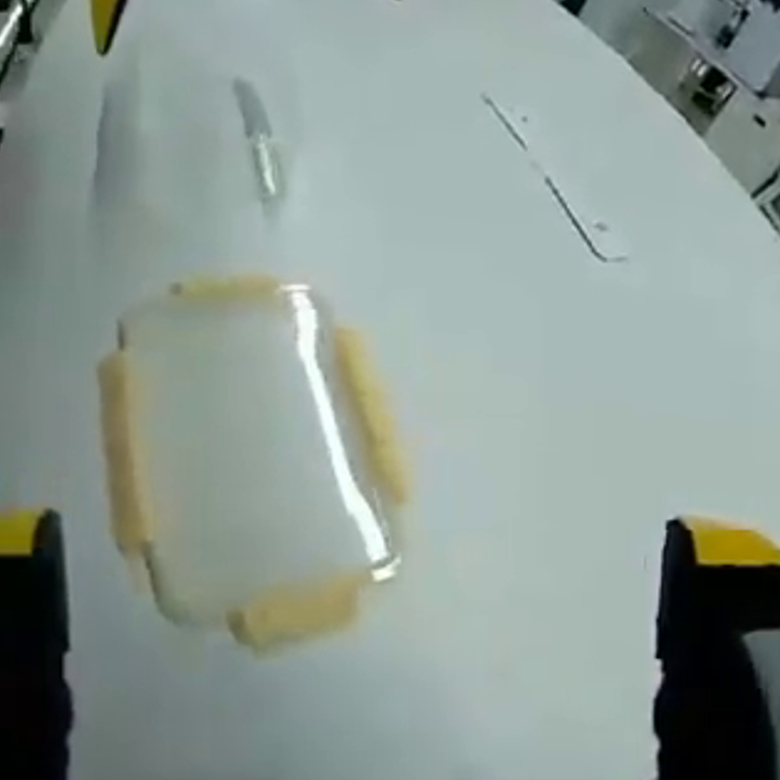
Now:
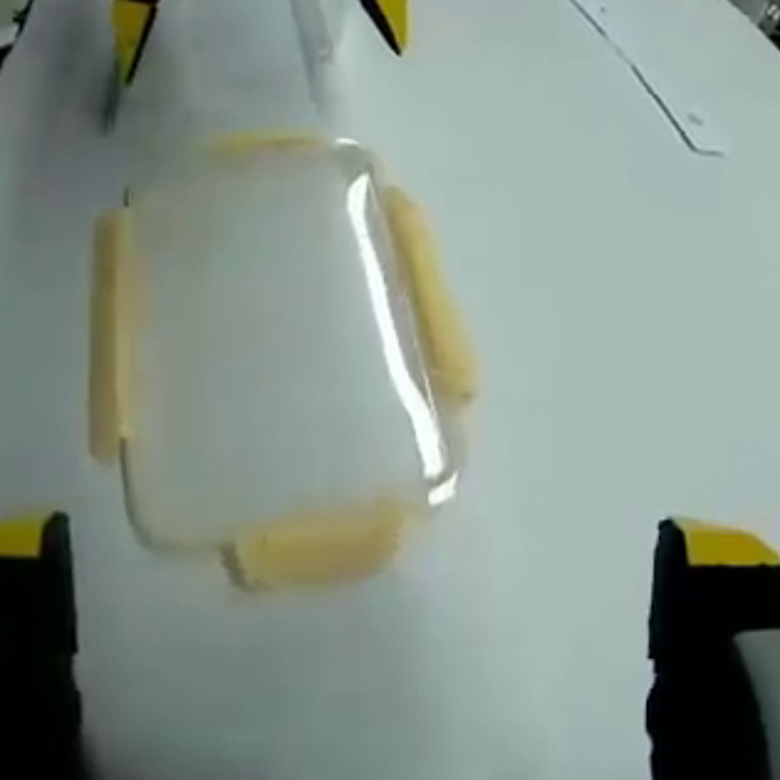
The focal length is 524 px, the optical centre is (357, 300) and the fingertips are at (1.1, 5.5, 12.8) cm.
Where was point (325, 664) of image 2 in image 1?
[312, 700]
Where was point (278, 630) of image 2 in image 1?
[275, 681]
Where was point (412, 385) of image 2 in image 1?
[357, 491]
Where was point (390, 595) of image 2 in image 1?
[354, 650]
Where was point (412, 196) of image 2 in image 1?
[354, 331]
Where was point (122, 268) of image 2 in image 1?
[131, 407]
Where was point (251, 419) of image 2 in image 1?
[241, 521]
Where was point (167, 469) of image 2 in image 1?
[181, 560]
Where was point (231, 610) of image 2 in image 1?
[240, 667]
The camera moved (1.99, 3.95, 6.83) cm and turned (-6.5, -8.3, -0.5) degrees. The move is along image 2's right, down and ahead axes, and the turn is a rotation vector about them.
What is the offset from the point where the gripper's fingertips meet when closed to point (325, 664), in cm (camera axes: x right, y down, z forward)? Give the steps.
Match in image 1: (312, 700)
Lens distortion: too large to triangulate
Depth ≈ 16.6 cm
Right of the camera ≈ -1.2 cm
Down from the camera ≈ 14.1 cm
From the fingertips = (right, down, depth) − fingertips = (-1.2, 14.1, 16.6) − (1.1, 5.5, 12.8) = (-2.3, 8.6, 3.8) cm
Between the fingers? no
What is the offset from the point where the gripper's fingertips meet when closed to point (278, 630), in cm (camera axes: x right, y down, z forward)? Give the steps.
Match in image 1: (275, 681)
Lens distortion: too large to triangulate
Depth ≈ 17.0 cm
Right of the camera ≈ -3.0 cm
Down from the camera ≈ 12.6 cm
From the fingertips = (right, down, depth) − fingertips = (-3.0, 12.6, 17.0) − (1.1, 5.5, 12.8) = (-4.1, 7.1, 4.2) cm
Between the fingers? no
